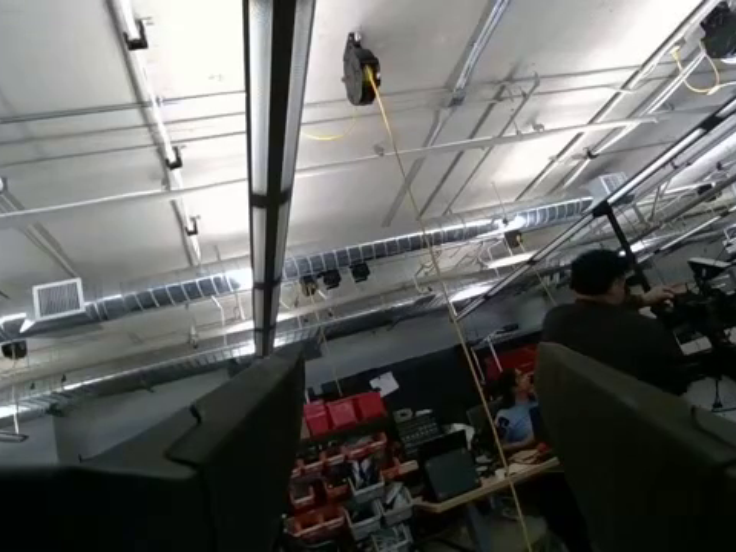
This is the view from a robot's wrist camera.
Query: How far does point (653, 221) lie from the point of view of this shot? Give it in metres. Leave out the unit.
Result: 4.839
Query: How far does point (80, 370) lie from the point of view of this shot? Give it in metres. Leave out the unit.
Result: 4.542
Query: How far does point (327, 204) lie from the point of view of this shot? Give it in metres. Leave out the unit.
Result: 4.164
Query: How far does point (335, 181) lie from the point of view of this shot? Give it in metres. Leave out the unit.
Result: 3.925
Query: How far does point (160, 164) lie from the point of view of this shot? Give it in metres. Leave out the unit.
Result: 3.107
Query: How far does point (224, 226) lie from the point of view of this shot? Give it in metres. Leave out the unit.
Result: 3.878
